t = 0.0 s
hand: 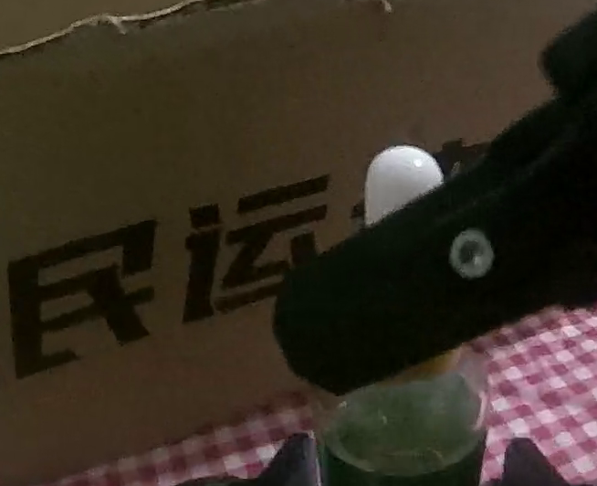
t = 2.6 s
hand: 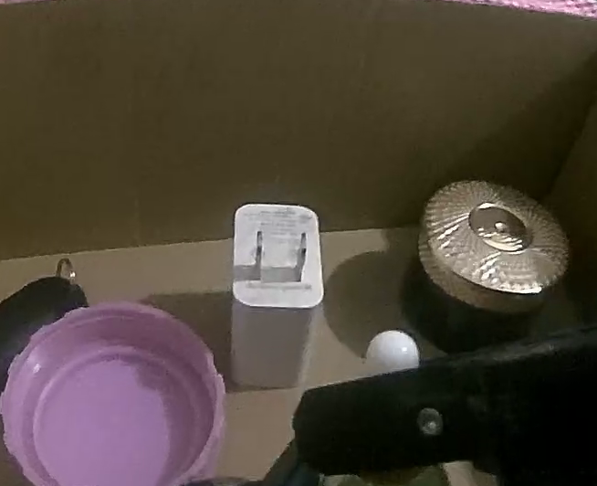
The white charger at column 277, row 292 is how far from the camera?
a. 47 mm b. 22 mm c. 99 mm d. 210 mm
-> d
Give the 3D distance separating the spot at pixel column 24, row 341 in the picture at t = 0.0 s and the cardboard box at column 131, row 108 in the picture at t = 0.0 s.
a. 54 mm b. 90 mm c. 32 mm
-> a
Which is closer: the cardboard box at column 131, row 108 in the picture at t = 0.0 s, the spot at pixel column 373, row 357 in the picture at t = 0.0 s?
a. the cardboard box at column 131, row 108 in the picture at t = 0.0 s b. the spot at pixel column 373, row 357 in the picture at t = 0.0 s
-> b
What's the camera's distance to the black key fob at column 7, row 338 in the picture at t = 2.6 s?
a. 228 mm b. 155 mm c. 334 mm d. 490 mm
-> a
